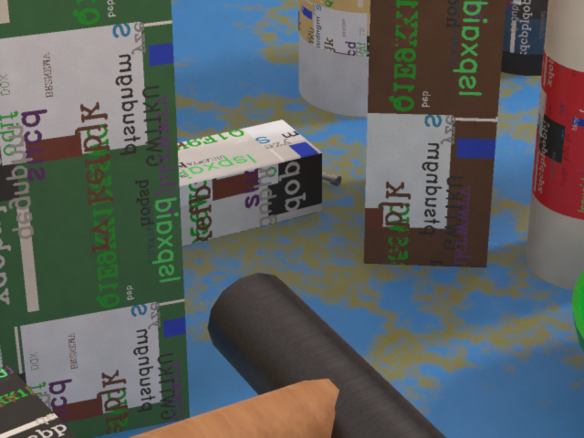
Out of the point at (x=389, y=375) and the point at (x=538, y=15), closest to the camera is the point at (x=389, y=375).
Out of the point at (x=341, y=72) and the point at (x=26, y=413), closest to the camera is the point at (x=26, y=413).
Out of the point at (x=349, y=276) and the point at (x=79, y=140), closest to the camera is the point at (x=79, y=140).
